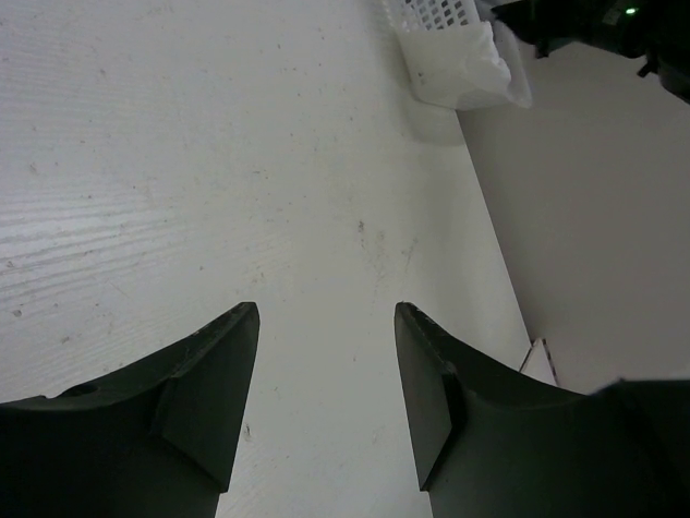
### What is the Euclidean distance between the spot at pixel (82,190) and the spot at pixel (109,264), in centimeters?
3.6 centimeters

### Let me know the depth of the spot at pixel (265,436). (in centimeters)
I'd estimate 24.0 centimeters.

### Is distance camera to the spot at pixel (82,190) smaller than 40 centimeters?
Yes

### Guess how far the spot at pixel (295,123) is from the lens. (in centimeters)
The spot at pixel (295,123) sits about 33.3 centimeters away.

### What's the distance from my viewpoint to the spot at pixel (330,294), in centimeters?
It's 31.7 centimeters away.

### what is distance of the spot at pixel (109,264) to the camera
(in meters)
About 0.193 meters from the camera.

